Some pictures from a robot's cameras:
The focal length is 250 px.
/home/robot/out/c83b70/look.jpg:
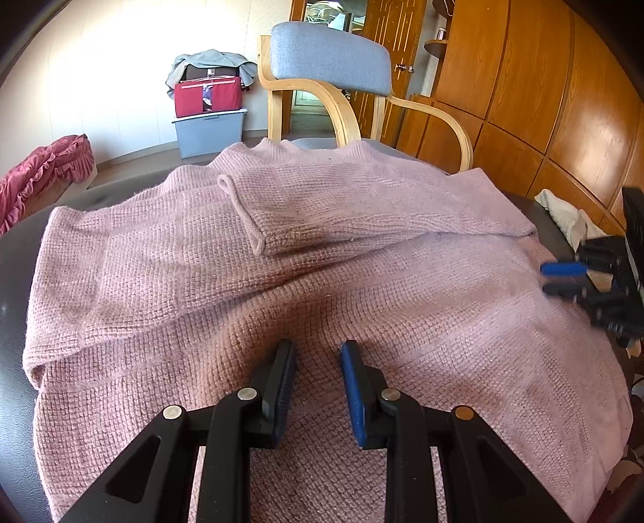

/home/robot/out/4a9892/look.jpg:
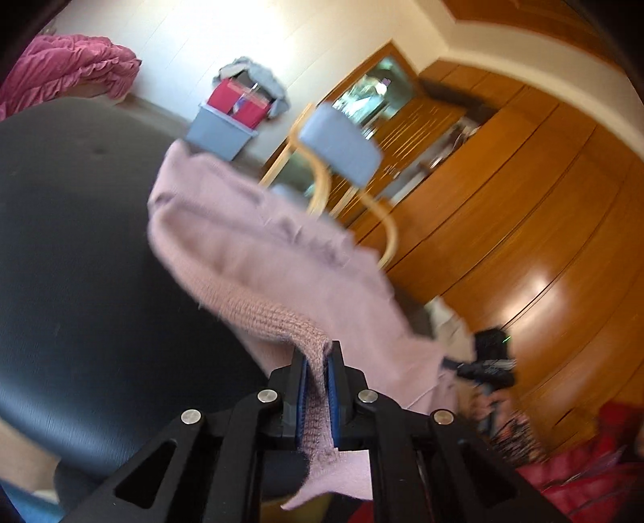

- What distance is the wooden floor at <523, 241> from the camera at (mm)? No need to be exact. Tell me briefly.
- Around 964 mm.
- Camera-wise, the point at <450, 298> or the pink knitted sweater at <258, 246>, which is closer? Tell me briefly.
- Looks like the pink knitted sweater at <258, 246>.
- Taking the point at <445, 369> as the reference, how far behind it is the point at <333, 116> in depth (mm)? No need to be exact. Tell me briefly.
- Just about 429 mm.
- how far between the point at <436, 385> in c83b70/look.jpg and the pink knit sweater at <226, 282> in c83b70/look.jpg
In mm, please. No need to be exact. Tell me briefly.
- It comes to 142 mm.
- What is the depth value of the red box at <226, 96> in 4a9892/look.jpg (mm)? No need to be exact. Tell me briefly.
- Somewhere near 1425 mm.
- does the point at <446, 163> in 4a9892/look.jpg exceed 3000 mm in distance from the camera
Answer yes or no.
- no
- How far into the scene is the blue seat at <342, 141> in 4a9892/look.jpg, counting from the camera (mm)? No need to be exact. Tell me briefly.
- I'd say 853 mm.
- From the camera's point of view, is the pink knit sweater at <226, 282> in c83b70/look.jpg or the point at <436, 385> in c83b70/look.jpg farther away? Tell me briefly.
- It's the pink knit sweater at <226, 282> in c83b70/look.jpg.
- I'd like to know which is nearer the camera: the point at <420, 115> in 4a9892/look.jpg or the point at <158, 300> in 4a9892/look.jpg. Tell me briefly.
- It's the point at <158, 300> in 4a9892/look.jpg.
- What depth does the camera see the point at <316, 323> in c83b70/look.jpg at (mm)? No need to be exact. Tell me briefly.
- 142 mm or so.
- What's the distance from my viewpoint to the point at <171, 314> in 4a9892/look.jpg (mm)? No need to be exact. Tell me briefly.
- Maybe 173 mm.
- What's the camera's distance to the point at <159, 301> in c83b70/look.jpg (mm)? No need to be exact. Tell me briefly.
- It's roughly 135 mm from the lens.
